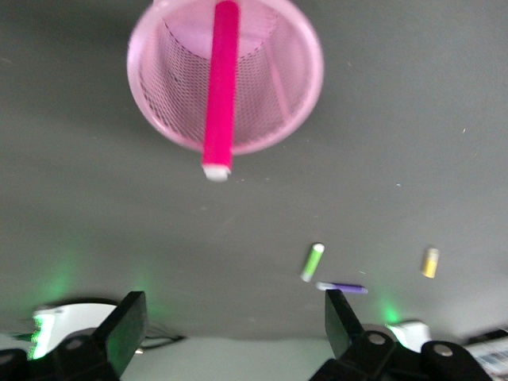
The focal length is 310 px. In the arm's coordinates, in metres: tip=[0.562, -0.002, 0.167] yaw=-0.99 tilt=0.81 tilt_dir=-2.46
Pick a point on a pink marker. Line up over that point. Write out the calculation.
Pink marker: at (220, 86)
Going straight down, the gripper lands at: (221, 112)
Offset right in the picture ≈ 0.004 m
Offset up in the picture ≈ 0.079 m
Picture right, in the arm's axes = (cos(yaw), sin(yaw)) = (cos(-0.99), sin(-0.99)) = (0.549, -0.836)
Picture up, in the arm's axes = (-sin(yaw), cos(yaw)) = (0.836, 0.549)
Move = offset right * picture right + offset up * picture up = 0.004 * (0.549, -0.836) + 0.079 * (0.836, 0.549) = (0.068, 0.040) m
Target = tip + move = (0.562, -0.002) + (0.068, 0.040) = (0.630, 0.038) m
Length of the move = sqrt(0.068^2 + 0.040^2) = 0.079 m
Lined up before the move (within 0.02 m)? 0.079 >= 0.02, so no
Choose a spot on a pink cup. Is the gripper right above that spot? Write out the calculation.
Pink cup: at (159, 86)
Going straight down, the gripper lands at: (221, 112)
Offset right in the picture ≈ -0.030 m
Offset up in the picture ≈ 0.073 m
Picture right, in the arm's axes = (cos(yaw), sin(yaw)) = (cos(-0.99), sin(-0.99)) = (0.549, -0.836)
Picture up, in the arm's axes = (-sin(yaw), cos(yaw)) = (0.836, 0.549)
Move = offset right * picture right + offset up * picture up = -0.030 * (0.549, -0.836) + 0.073 * (0.836, 0.549) = (0.045, 0.065) m
Target = tip + move = (0.562, -0.002) + (0.045, 0.065) = (0.607, 0.063) m
Length of the move = sqrt(0.045^2 + 0.065^2) = 0.079 m
Lined up (within 0.02 m)? 0.079 >= 0.02, so no
